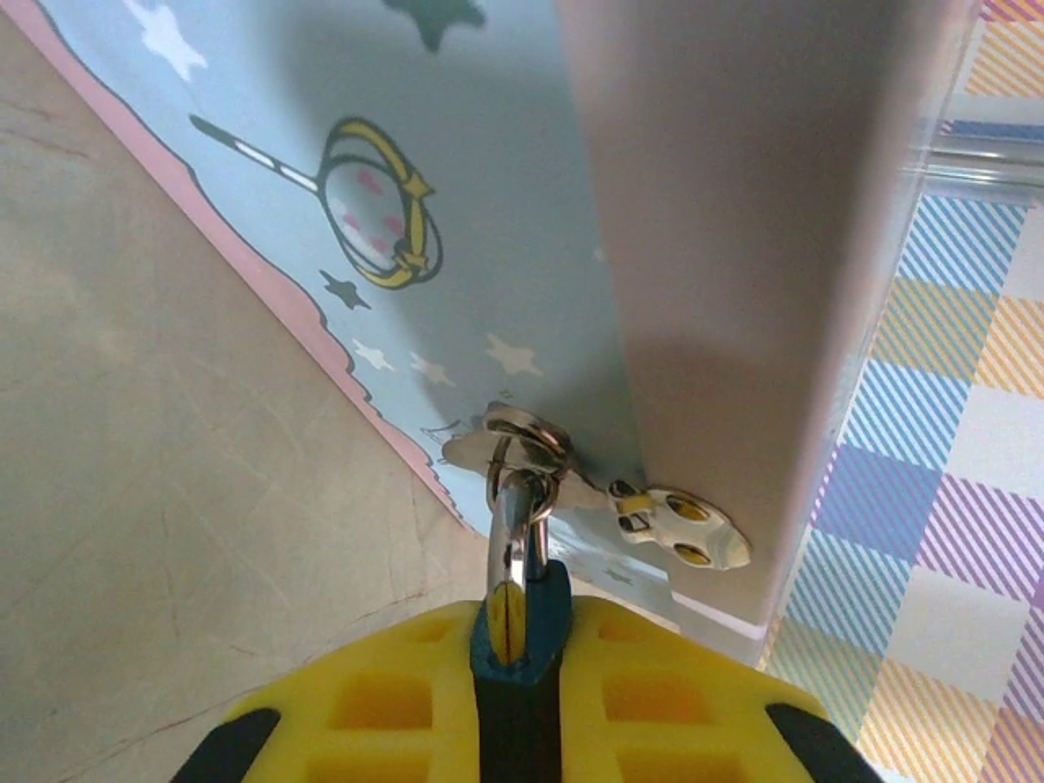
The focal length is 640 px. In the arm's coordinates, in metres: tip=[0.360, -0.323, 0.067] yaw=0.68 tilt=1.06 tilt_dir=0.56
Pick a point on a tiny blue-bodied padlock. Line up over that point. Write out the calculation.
Tiny blue-bodied padlock: pixel (522, 614)
Going straight down, the gripper lands at: (293, 529)
Offset right in the picture ≈ -0.010 m, ignoring height (the point only appears right of the landing spot because of the viewpoint)
Offset up in the picture ≈ 0.020 m, ignoring height (the point only appears below the landing spot because of the viewpoint)
Picture right, in the arm's axes = (cos(yaw), sin(yaw)) = (cos(0.68), sin(0.68)) = (0.778, 0.629)
Picture up, in the arm's axes = (-sin(yaw), cos(yaw)) = (-0.629, 0.778)
Move = offset right × picture right + offset up × picture up = -0.010 × (0.778, 0.629) + 0.020 × (-0.629, 0.778) = (-0.020, 0.009) m
Goal = tip + move = (0.360, -0.323) + (-0.020, 0.009) = (0.340, -0.314) m
Distance to move = √((-0.020)² + 0.009²) = 0.022 m
Lined up before moving (within 0.02 m)? 0.022 ≥ 0.02, so no
